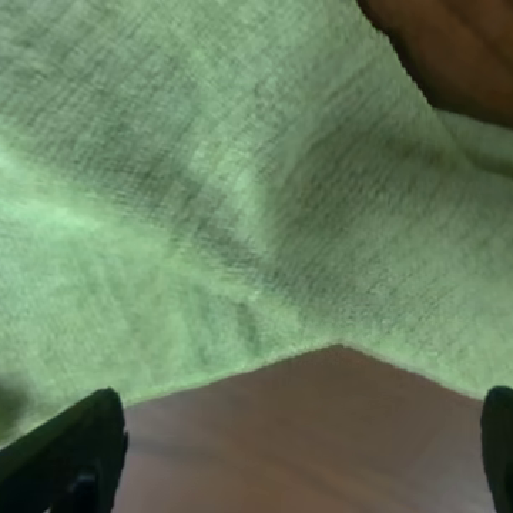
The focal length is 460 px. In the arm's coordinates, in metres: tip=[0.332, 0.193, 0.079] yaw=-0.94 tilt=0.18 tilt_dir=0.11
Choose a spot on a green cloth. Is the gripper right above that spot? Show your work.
Green cloth: at (173, 198)
Where the gripper would land: (277, 285)
Error right in the picture ≈ -0.037 m
Error up in the picture ≈ 0.034 m
Picture right, in the arm's axes = (cos(yaw), sin(yaw)) = (cos(-0.94), sin(-0.94)) = (0.590, -0.808)
Picture up, in the arm's axes = (-sin(yaw), cos(yaw)) = (0.808, 0.590)
Move = error right × picture right + error up × picture up = -0.037 × (0.590, -0.808) + 0.034 × (0.808, 0.590) = (0.006, 0.050) m
Target = tip + move = (0.332, 0.193) + (0.006, 0.050) = (0.338, 0.243) m
Length of the move = √(0.006² + 0.050²) = 0.050 m
Lined up (within 0.02 m)? 0.050 ≥ 0.02, so no
